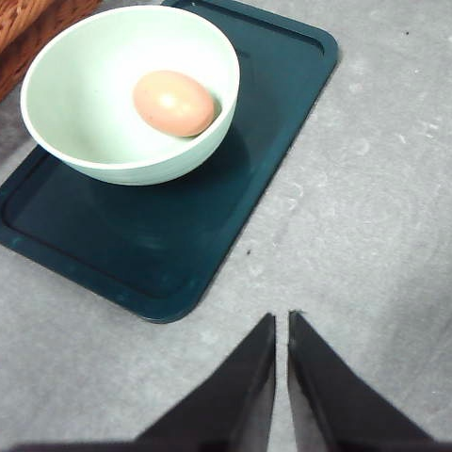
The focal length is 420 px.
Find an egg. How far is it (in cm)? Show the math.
Location: (171, 101)
Edges: (164, 132), (183, 75)
Size in the image = sqrt((183 - 164)**2 + (132 - 75)**2) = 60 px
True size ~ 4.1 cm
Distance from the camera = focal length * true size / size in the image = 420 * 4.1 / 60 = 28.7 cm
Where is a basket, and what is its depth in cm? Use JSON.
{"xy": [12, 28], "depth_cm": 28.2}
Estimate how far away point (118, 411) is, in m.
0.242
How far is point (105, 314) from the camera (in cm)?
26.4
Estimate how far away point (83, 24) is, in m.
0.264
